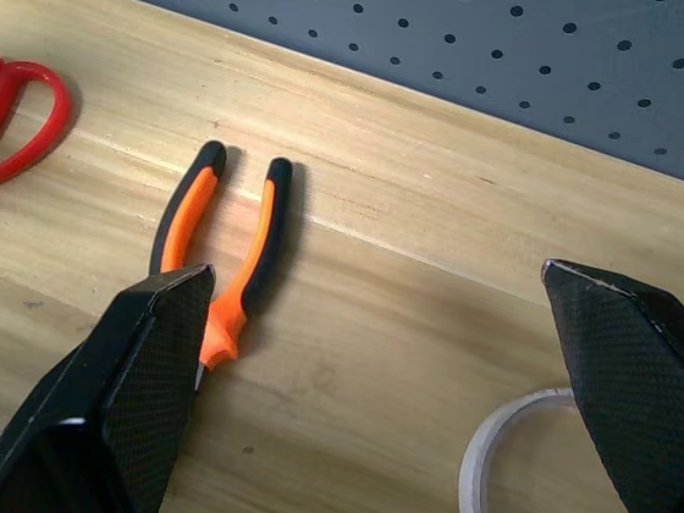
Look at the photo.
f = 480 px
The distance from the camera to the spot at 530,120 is 285 mm.
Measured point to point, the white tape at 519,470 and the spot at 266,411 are 104 mm apart.
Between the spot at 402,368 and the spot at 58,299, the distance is 155 mm.
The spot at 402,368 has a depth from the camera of 206 mm.
